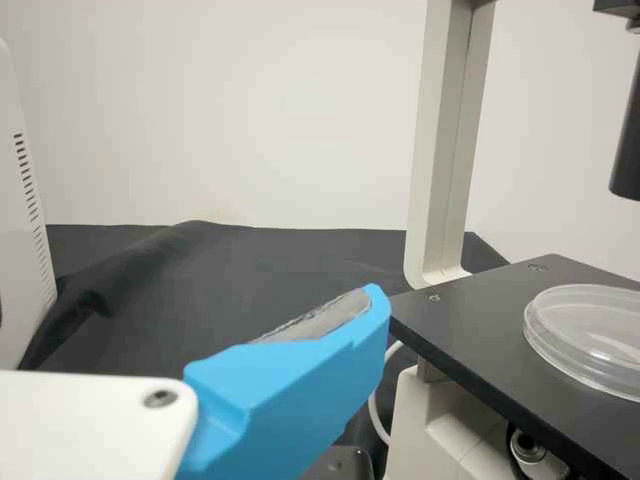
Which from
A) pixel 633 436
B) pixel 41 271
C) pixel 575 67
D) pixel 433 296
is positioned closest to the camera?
pixel 633 436

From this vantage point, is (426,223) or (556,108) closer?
(426,223)

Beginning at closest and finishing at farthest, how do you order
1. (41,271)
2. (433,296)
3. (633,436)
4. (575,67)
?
(633,436)
(433,296)
(41,271)
(575,67)

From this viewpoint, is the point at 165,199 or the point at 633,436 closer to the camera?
the point at 633,436

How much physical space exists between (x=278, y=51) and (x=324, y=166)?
0.253m

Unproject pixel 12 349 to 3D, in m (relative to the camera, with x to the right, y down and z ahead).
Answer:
(-0.346, 0.124, 0.494)

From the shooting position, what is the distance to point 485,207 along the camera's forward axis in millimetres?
929

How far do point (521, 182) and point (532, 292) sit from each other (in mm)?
698

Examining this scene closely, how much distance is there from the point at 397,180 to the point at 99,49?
699 millimetres

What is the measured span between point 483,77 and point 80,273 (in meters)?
0.638

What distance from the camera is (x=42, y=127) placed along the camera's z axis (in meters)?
1.010

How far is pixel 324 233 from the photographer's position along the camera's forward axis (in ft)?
3.241

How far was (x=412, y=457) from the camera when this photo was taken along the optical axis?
0.303 m

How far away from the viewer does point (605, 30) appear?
80.4 cm

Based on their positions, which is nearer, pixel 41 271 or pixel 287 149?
pixel 41 271

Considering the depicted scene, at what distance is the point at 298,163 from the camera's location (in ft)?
3.194

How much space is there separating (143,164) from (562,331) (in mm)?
986

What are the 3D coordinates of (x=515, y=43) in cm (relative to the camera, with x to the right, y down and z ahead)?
(36.7, -36.9, 83.0)

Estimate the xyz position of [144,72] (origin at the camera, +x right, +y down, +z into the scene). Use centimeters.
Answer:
(-37.9, -35.9, 94.6)

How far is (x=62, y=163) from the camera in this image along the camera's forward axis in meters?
1.035

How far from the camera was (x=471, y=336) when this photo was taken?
23.2cm

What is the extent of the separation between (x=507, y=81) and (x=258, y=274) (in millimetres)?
604

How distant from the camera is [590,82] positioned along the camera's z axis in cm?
83.2
